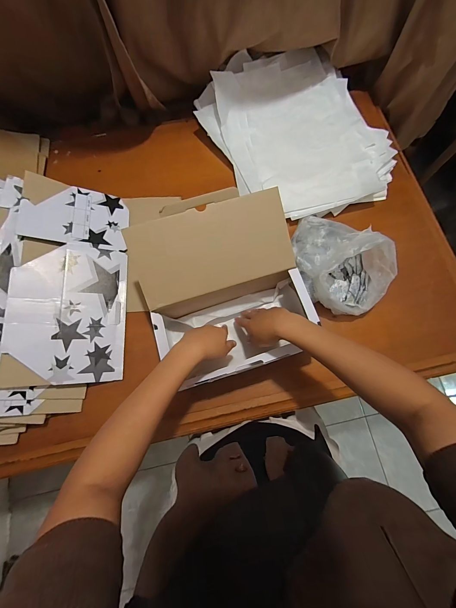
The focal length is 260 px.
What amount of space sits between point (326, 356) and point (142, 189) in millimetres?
579

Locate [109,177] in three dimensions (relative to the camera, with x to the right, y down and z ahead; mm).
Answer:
(-297, -315, 654)

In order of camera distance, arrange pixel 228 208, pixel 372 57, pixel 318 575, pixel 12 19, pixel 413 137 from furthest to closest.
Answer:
pixel 413 137 → pixel 372 57 → pixel 12 19 → pixel 228 208 → pixel 318 575

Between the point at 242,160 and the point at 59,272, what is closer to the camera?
the point at 59,272

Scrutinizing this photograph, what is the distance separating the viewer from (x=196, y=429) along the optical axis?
0.509m

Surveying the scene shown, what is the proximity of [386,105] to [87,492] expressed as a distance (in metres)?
1.023

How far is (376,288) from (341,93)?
0.543 m

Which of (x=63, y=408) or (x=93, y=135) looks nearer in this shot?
(x=63, y=408)

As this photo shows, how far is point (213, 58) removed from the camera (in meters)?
0.603

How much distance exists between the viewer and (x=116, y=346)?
1.771ft

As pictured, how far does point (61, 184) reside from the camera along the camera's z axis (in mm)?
559

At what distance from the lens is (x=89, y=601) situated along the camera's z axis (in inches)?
7.36

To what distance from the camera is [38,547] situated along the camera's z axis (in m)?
0.212

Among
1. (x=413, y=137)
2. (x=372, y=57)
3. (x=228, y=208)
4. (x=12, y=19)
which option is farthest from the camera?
(x=413, y=137)

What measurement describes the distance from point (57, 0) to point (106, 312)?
0.600 meters

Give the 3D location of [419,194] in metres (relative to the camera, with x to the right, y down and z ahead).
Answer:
(0.460, -0.262, 0.628)

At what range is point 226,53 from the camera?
1.971 ft

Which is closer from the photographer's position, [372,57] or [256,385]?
[256,385]

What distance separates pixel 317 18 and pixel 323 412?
1278mm

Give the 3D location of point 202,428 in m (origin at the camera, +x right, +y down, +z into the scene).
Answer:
(-0.049, 0.243, 0.510)

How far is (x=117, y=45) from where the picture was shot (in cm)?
49.2

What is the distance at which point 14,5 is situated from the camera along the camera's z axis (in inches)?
19.52

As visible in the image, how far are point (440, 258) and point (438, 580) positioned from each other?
0.626m
